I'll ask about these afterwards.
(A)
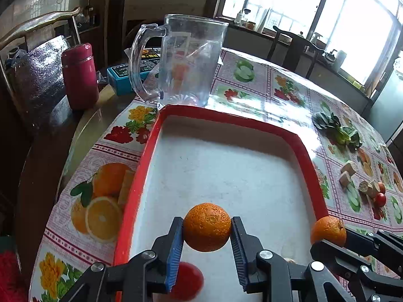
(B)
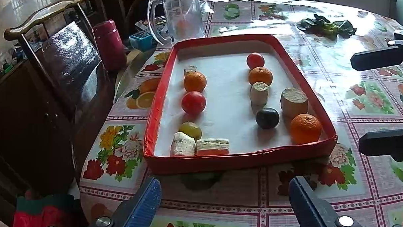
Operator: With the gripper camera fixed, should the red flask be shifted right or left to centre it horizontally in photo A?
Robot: right
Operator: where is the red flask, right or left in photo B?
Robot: left
